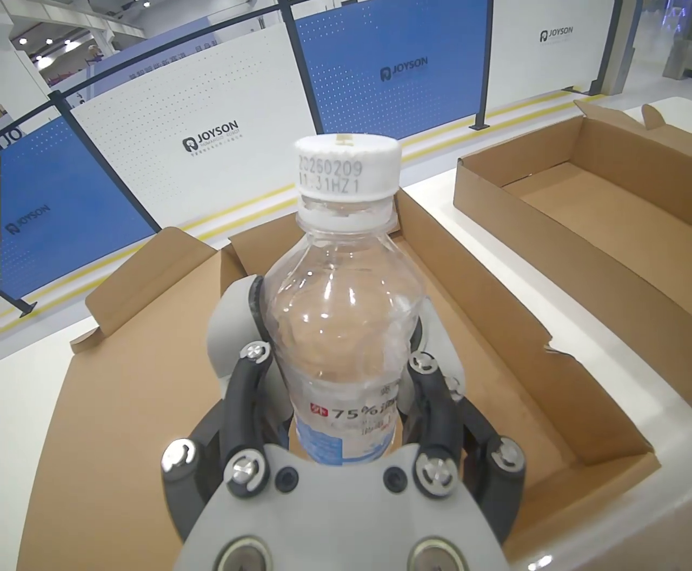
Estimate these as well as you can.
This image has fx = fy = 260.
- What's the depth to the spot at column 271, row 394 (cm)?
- Maybe 9.1 centimeters.
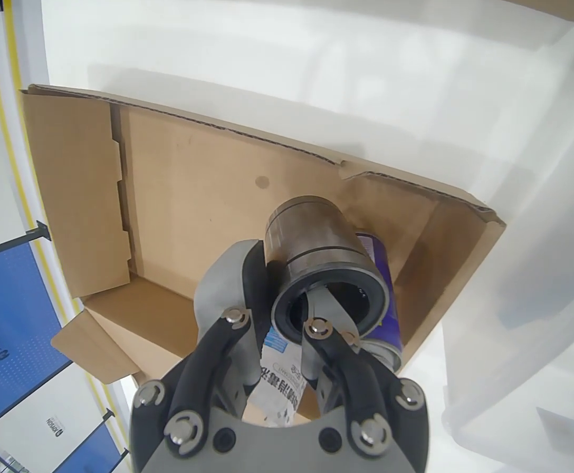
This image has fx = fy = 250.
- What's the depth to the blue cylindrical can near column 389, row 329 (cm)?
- Maybe 12.8 centimeters.
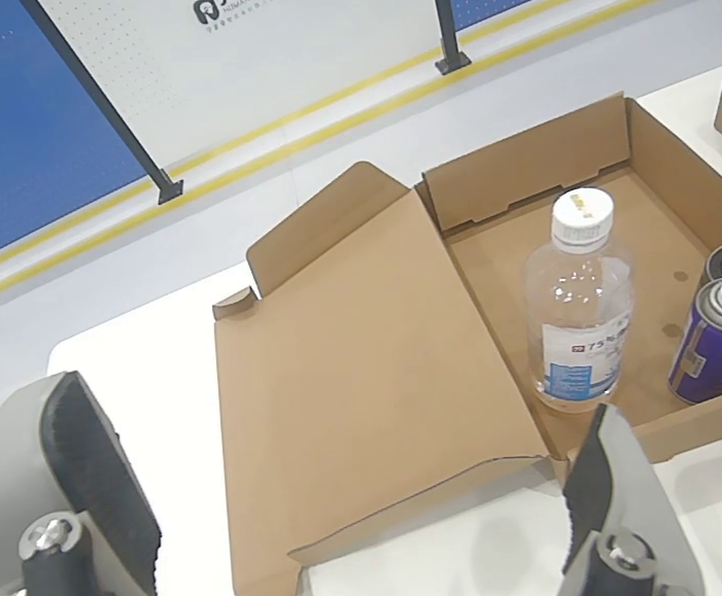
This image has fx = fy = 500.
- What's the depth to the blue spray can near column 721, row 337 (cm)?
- Maybe 30.4 centimeters.
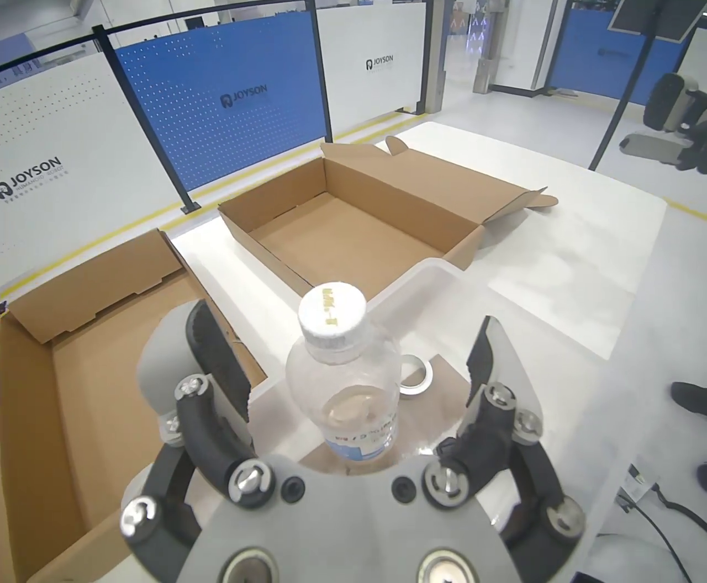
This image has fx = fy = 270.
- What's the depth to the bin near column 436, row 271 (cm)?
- Maybe 25.0 centimeters.
